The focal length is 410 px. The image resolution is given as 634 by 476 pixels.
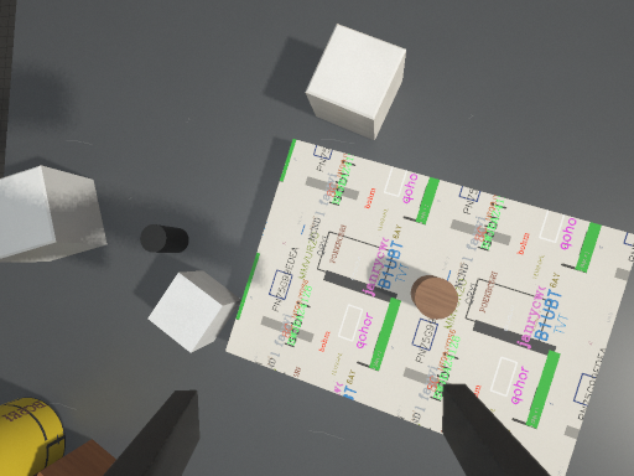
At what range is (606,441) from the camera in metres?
0.21

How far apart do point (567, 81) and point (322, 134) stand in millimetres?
136

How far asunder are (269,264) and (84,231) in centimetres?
11.3

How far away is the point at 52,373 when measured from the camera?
25.8cm

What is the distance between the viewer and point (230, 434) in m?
0.24

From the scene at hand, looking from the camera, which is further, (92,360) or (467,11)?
(92,360)

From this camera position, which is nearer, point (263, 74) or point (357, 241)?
point (357, 241)

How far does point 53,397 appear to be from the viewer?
257 mm

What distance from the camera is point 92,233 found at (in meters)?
0.24

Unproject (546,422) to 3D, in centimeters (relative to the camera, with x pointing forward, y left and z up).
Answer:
(19.7, -11.2, -8.9)

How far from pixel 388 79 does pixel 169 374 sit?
208 mm

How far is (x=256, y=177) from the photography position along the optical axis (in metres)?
0.24

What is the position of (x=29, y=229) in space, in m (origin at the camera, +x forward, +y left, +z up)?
(0.216, 0.154, 0.004)

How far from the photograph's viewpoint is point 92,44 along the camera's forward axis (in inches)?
10.42

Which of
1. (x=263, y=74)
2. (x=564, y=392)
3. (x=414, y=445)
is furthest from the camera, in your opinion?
(x=263, y=74)

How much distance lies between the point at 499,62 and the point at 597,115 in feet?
0.19

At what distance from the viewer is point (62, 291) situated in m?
0.26
